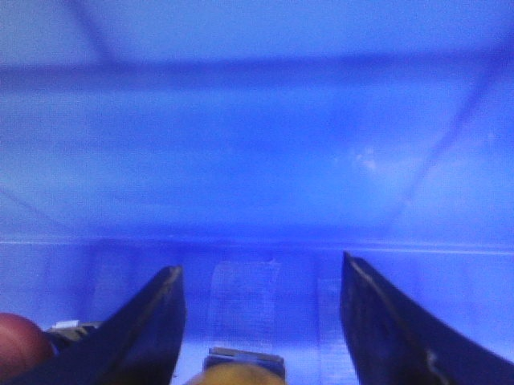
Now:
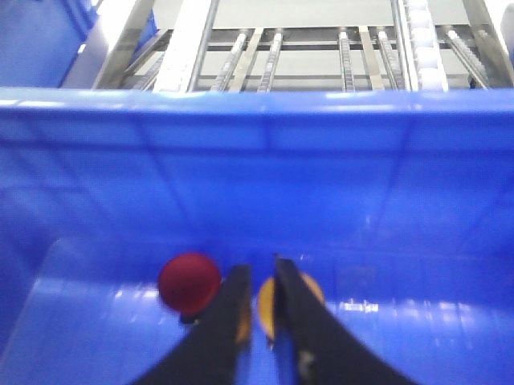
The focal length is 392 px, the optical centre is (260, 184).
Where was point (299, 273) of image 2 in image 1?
on the gripper
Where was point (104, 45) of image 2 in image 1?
out of view
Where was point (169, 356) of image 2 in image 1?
on the gripper
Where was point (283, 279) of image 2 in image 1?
on the gripper
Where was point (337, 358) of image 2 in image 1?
on the gripper
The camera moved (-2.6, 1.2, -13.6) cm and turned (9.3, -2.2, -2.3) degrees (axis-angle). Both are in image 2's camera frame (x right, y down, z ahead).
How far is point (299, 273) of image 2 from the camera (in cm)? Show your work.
Match in image 1: it moves with the camera, so can't triangulate
Depth by eye ≈ 11.5 cm
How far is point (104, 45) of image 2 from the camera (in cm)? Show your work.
Match in image 1: out of view, so can't triangulate
Depth by eye ≈ 51.4 cm
